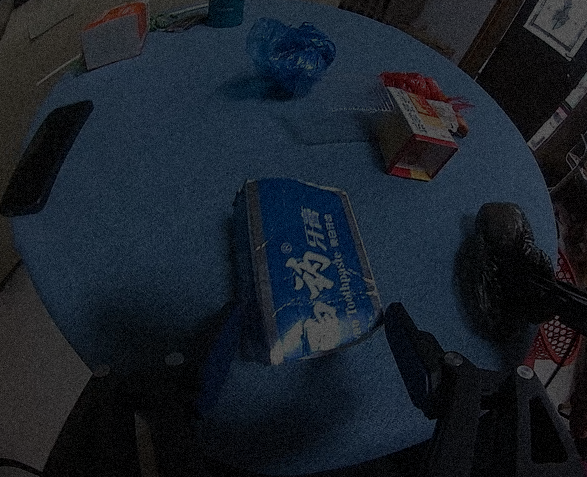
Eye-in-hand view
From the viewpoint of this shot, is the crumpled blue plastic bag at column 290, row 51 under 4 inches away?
No.
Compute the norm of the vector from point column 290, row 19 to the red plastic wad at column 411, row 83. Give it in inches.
13.0 inches.
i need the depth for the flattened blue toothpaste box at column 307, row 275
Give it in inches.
4.5 inches.
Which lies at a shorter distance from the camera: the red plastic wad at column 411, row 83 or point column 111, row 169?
Point column 111, row 169.
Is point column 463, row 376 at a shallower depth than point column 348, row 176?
Yes.
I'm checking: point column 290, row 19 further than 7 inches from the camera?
Yes.
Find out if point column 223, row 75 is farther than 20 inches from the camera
No.
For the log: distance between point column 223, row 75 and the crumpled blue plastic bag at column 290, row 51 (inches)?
3.4 inches.
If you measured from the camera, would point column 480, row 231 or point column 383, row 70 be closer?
Point column 480, row 231.
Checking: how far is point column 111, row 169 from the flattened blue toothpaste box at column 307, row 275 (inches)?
7.0 inches.
